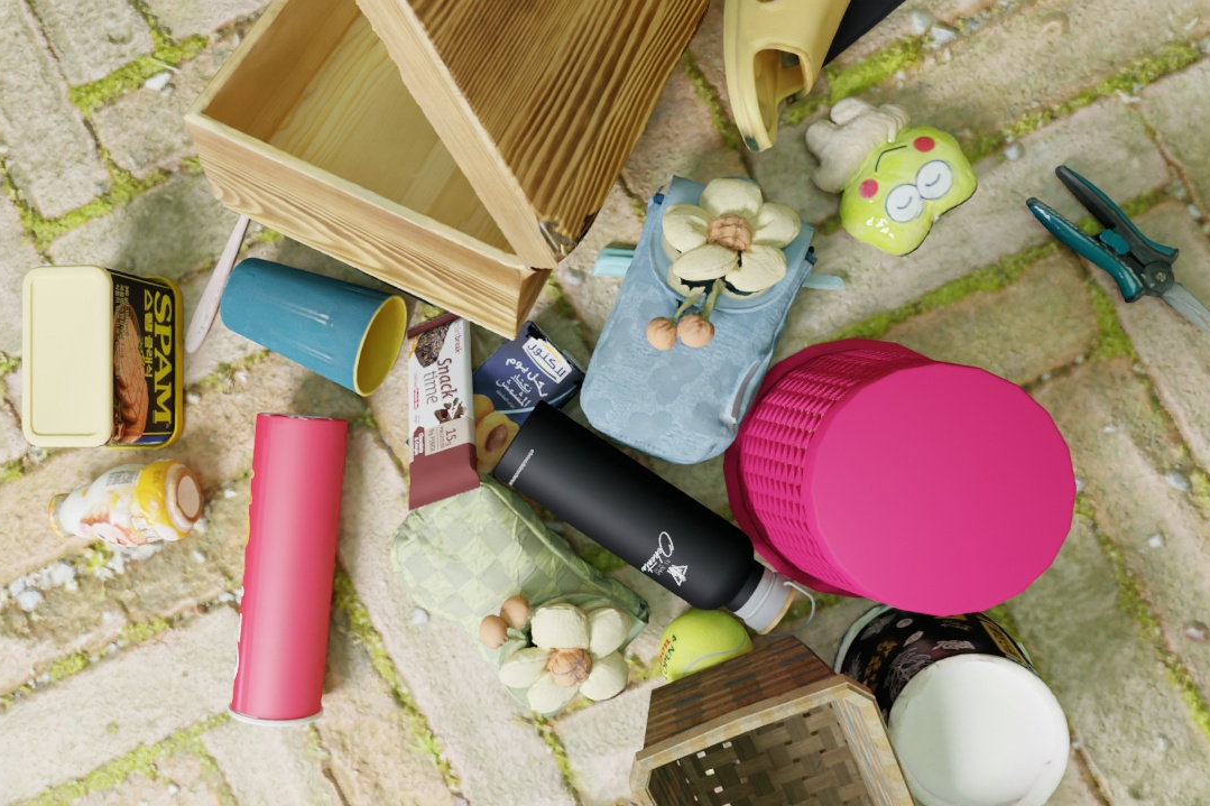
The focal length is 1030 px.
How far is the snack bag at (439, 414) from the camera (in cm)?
72.8
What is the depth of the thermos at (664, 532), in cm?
69.3
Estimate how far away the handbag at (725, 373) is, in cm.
68.5
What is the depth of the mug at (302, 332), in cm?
76.1
